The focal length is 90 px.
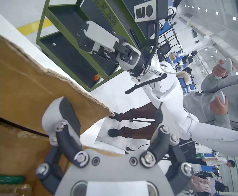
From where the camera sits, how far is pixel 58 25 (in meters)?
0.58

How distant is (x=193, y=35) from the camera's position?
430.1cm

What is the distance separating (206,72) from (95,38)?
592.4 centimetres

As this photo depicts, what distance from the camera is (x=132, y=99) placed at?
1.79m

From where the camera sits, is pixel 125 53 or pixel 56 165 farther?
pixel 125 53

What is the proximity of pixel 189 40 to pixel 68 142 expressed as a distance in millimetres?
6695

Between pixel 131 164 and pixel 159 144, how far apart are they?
0.03 m

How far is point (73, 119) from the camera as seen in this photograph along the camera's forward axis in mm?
101

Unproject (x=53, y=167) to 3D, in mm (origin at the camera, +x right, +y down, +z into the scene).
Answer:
(-47, 51, 62)

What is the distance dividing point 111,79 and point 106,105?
18.86 inches

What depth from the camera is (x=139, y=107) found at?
6.116ft

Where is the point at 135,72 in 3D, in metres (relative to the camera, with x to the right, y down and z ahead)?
(0.050, -0.067, 0.226)

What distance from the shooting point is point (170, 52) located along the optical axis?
3.86 meters

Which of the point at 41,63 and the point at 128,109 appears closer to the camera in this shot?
the point at 41,63

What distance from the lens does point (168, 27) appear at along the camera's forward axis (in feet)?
10.70

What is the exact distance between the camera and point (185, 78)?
259.4 centimetres
